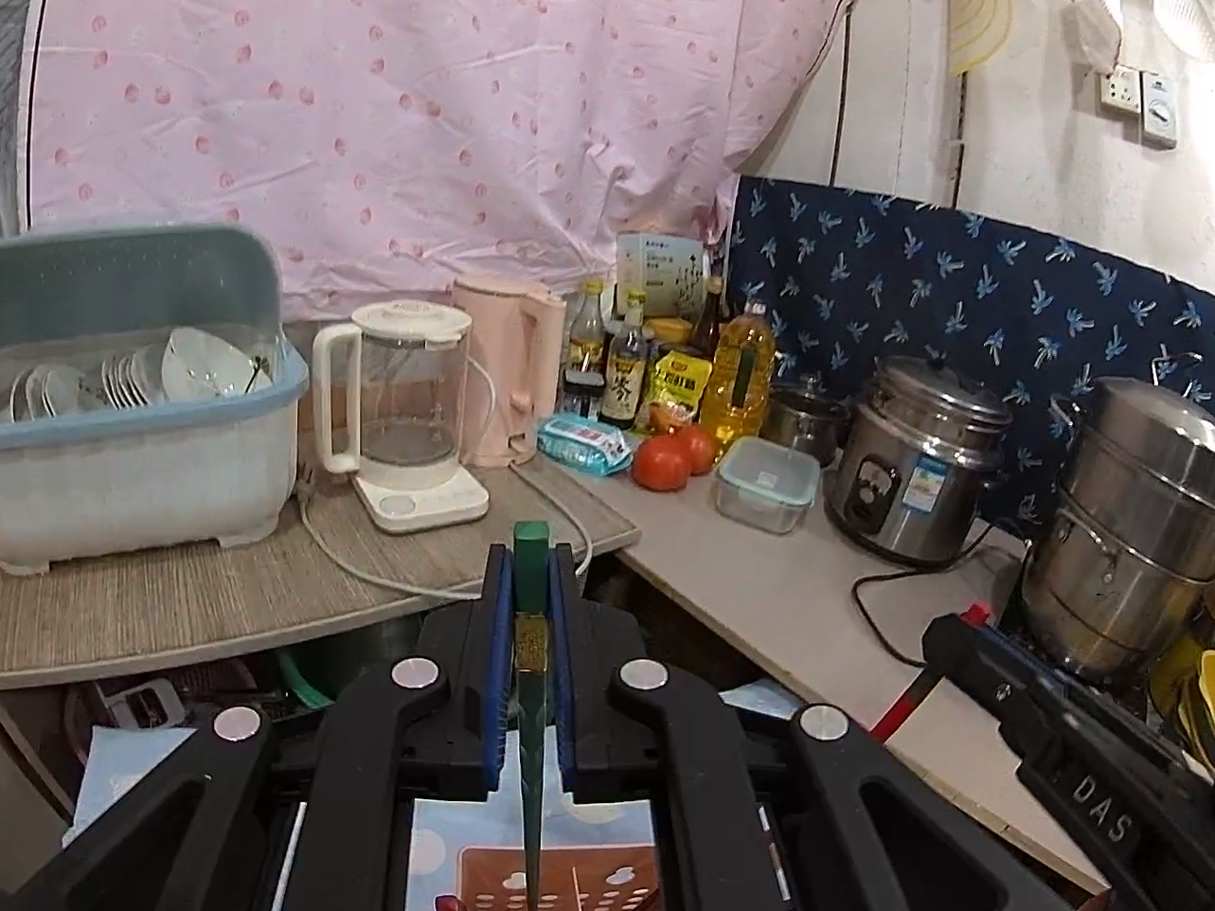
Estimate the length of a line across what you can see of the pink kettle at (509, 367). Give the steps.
Physical span ~ 25.1 cm
Opposite edges: (509, 280), (509, 465)
Span in the image = 465 - 280 = 185 px
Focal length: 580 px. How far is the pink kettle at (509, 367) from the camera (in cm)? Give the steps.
Depth = focal length * physical span / span in the image = 580 * 25.1 / 185 = 78.7 cm
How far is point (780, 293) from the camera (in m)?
1.14
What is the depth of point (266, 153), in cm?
63.0
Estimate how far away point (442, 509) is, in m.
0.64
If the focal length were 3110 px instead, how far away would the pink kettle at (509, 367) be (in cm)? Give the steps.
Depth = focal length * physical span / span in the image = 3110 * 25.1 / 185 = 422.0 cm
